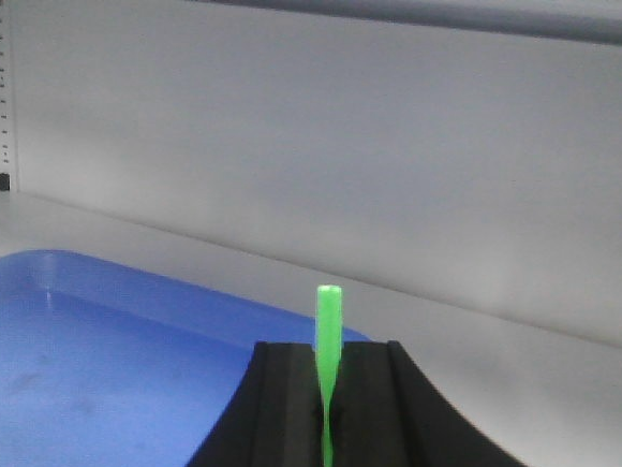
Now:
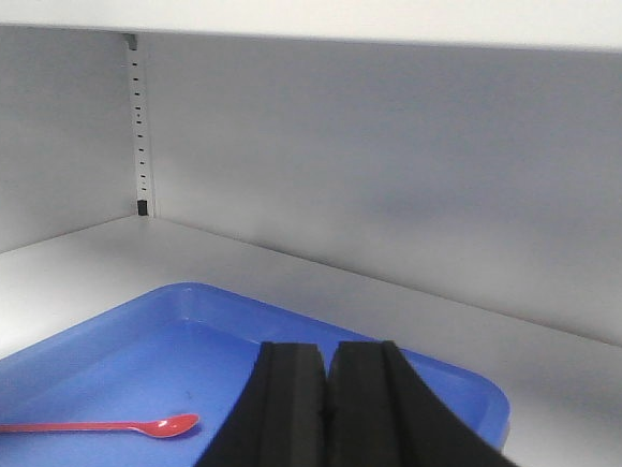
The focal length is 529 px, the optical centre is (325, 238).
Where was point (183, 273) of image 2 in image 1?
[48, 246]
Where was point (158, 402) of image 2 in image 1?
[6, 367]
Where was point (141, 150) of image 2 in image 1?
[3, 118]
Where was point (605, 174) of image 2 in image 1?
[474, 151]
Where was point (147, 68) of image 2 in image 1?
[13, 26]
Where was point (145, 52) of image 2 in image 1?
[11, 7]
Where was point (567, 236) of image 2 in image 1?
[441, 211]
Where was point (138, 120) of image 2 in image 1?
[2, 84]
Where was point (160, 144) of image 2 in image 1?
[26, 111]
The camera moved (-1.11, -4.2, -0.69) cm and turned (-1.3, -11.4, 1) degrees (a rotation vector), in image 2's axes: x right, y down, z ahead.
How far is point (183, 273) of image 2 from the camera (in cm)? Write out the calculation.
In image 1: (48, 246)
Lens distortion: small
With the camera's turn undone = (48, 246) rotated by (1.3, 11.4, -1) degrees = (171, 237)
Parallax in y = 237 - 273 = -36 px
Pixels from centre = 237 - 238 = -1 px
Depth = (focal length * move down - pixels from centre * move ahead) / parallax = (529 * (-4.2) - (-1) * (-0.69)) / (-36) = (-2221.8 - 0.69) / (-36) = -2222.49 / (-36) = 61.7 cm
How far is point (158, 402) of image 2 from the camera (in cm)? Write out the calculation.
In image 1: (6, 367)
Lens distortion: small
With the camera's turn undone = (6, 367) rotated by (1.3, 11.4, -1) degrees = (139, 347)
Parallax in y = 347 - 402 = -55 px
Pixels from centre = 347 - 238 = 109 px
Depth = (focal length * move down - pixels from centre * move ahead) / parallax = (529 * (-4.2) - 109 * (-0.69)) / (-55) = (-2221.8 - (-75.21)) / (-55) = -2146.59 / (-55) = 39.0 cm
